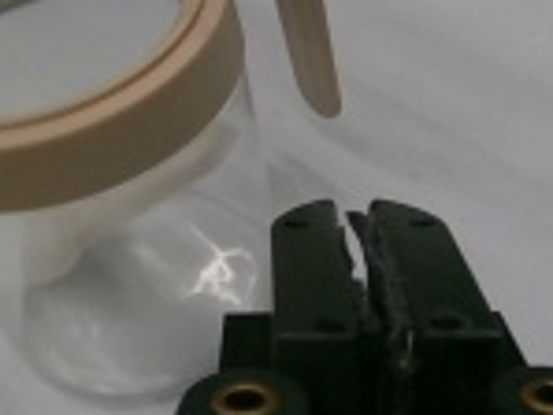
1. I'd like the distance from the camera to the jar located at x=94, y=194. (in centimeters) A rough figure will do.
15
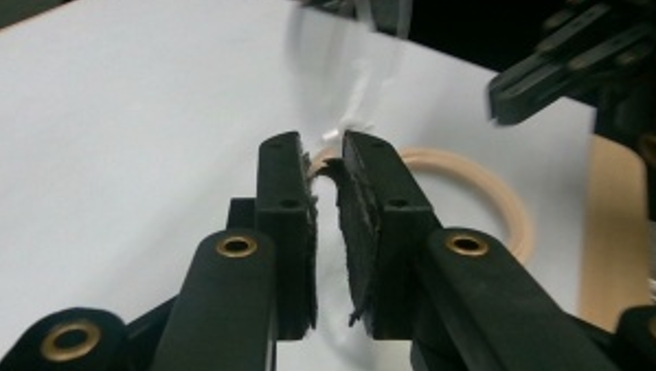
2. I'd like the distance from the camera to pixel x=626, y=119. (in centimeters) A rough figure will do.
32
